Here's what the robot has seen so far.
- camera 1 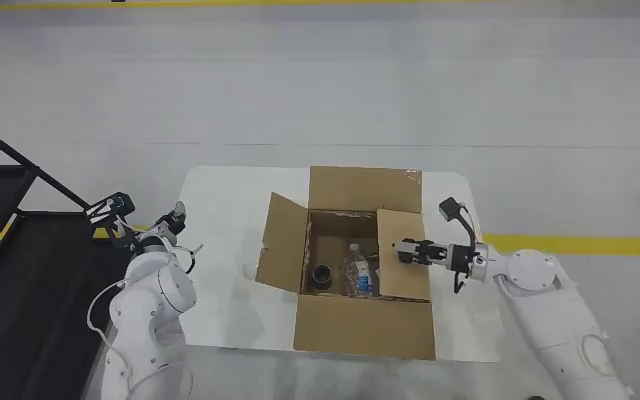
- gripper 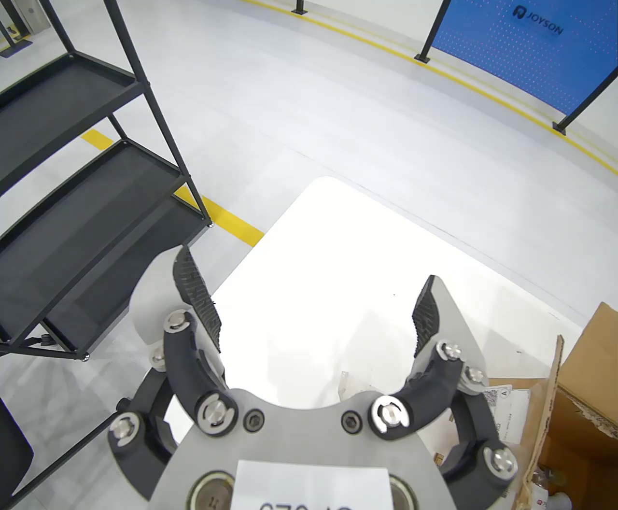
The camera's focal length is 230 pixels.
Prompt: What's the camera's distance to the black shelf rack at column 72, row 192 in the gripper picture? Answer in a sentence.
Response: Relative to the camera, the black shelf rack at column 72, row 192 in the gripper picture sits at a depth of 81.2 cm.

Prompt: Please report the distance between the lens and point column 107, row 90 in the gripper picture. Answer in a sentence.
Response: In camera coordinates, point column 107, row 90 in the gripper picture has a depth of 54.9 cm.

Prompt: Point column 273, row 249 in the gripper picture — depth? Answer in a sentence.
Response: The depth of point column 273, row 249 in the gripper picture is 47.3 cm.

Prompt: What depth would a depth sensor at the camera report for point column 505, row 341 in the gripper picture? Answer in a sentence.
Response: The distance from the camera to point column 505, row 341 in the gripper picture is 44.0 cm.

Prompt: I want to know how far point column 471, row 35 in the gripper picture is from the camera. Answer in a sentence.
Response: Point column 471, row 35 in the gripper picture has a depth from the camera of 173.7 cm.

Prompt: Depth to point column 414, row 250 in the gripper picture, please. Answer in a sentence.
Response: Point column 414, row 250 in the gripper picture is at a depth of 50.5 cm.

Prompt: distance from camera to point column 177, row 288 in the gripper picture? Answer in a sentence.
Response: Point column 177, row 288 in the gripper picture is at a depth of 8.3 cm.

